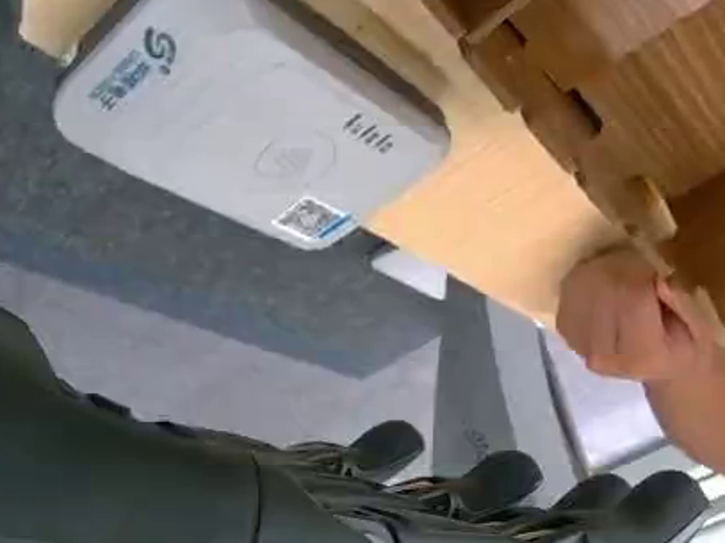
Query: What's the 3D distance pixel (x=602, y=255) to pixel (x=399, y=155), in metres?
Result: 0.193 metres.
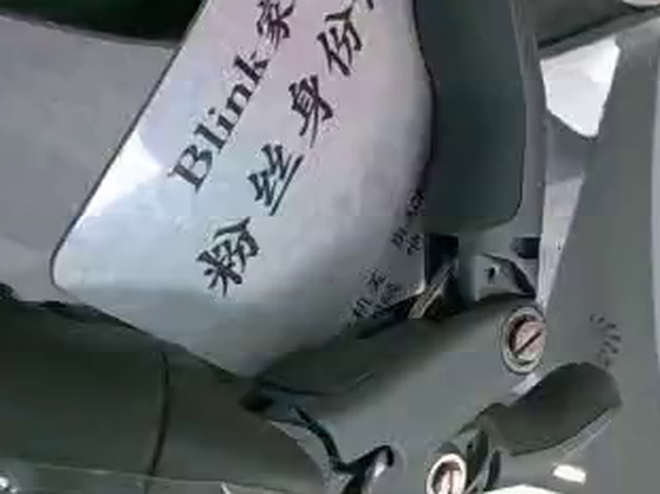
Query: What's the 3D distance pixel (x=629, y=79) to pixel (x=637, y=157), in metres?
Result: 0.136 metres.
